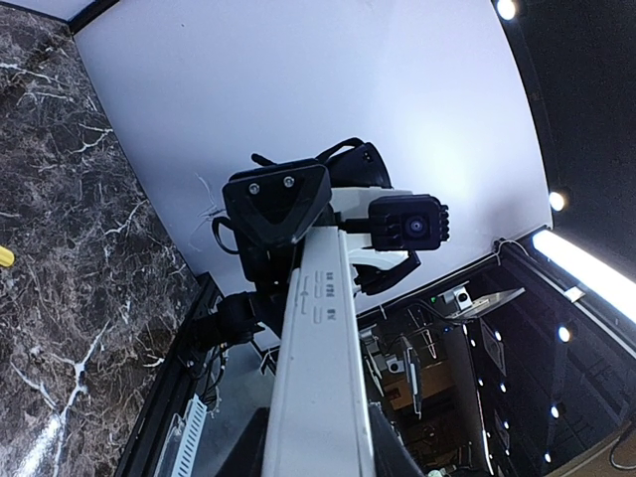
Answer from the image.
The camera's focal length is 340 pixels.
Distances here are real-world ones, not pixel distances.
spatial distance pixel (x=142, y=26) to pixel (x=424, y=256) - 35.1 inches
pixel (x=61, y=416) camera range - 10.7 inches
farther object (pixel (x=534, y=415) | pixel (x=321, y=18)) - pixel (x=534, y=415)
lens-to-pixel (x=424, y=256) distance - 32.9 inches
